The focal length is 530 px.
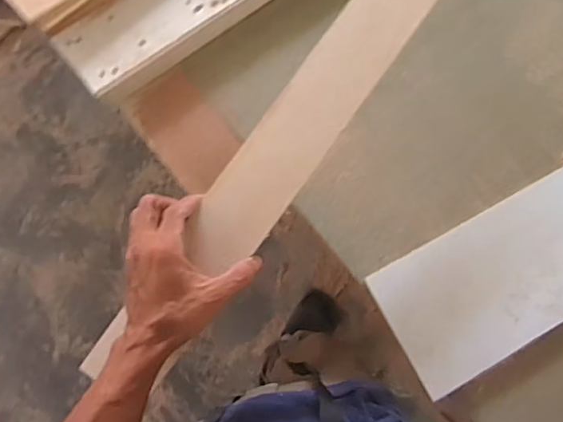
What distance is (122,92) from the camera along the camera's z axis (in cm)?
68.8

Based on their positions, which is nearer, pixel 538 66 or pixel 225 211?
pixel 225 211

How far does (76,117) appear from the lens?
1.590 meters

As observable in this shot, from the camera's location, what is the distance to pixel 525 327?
0.606 m

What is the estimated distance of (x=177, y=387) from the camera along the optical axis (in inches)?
55.24

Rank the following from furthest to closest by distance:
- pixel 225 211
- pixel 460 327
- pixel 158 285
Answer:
pixel 460 327 > pixel 225 211 > pixel 158 285

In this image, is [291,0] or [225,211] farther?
[291,0]

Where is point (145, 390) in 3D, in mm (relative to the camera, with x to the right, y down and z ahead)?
(-109, 152, 474)

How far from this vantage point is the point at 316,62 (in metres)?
0.556

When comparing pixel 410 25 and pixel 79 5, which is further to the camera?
pixel 79 5

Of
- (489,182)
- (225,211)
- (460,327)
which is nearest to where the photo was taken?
(225,211)

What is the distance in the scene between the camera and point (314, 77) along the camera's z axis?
556mm

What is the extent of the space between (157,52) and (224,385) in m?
0.950

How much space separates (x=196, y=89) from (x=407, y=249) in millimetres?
331

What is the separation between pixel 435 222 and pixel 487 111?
175 mm

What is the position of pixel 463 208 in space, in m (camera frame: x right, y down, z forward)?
(0.236, -0.003, 0.655)

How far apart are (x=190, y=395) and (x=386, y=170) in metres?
0.966

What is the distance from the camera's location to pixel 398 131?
0.678 metres

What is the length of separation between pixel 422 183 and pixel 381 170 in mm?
56

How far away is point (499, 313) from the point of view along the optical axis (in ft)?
1.988

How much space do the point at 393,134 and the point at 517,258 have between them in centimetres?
22.1

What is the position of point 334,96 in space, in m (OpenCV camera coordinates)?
(0.058, -0.117, 0.551)

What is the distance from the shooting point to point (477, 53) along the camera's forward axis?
0.722 metres
